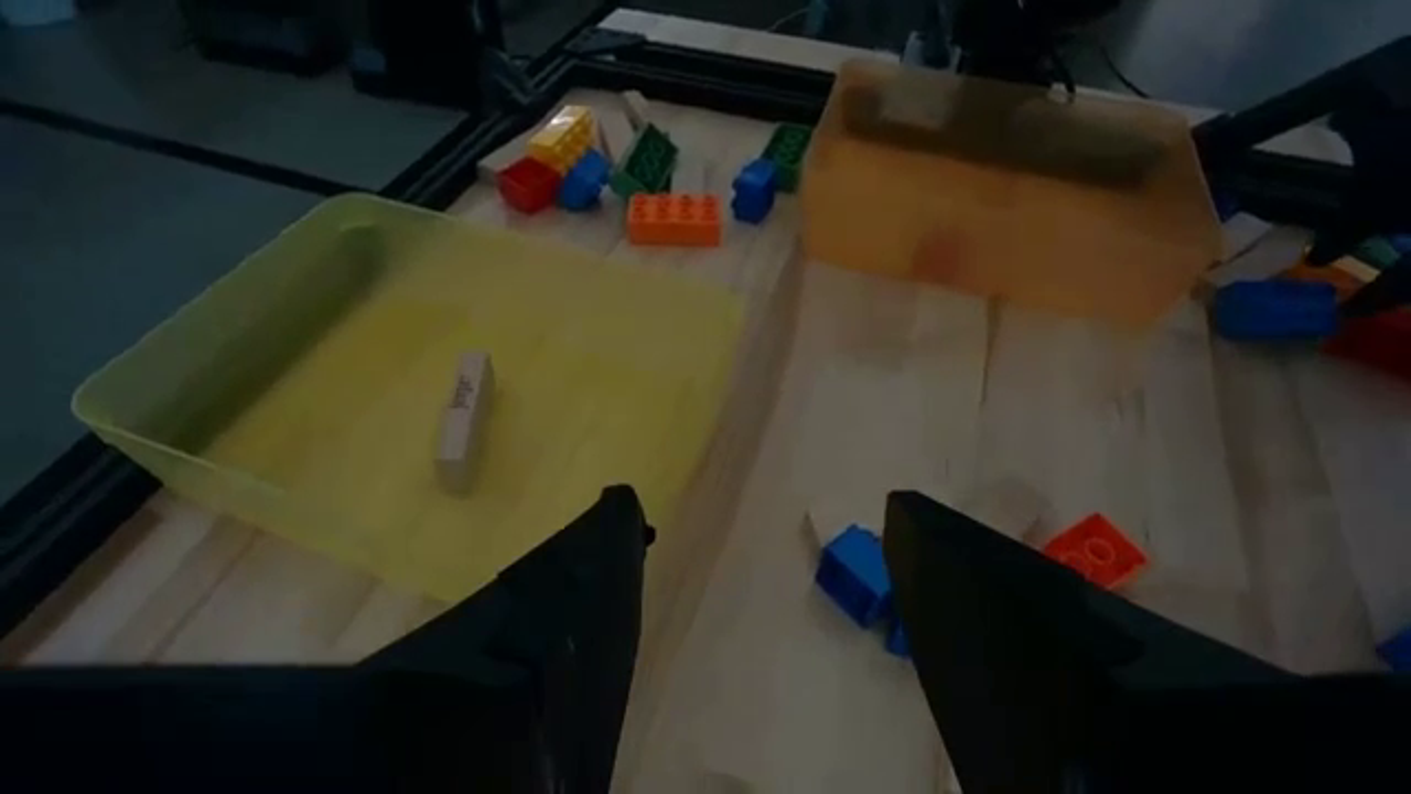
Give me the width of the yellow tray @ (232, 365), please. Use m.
0.268
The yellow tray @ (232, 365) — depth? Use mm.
372
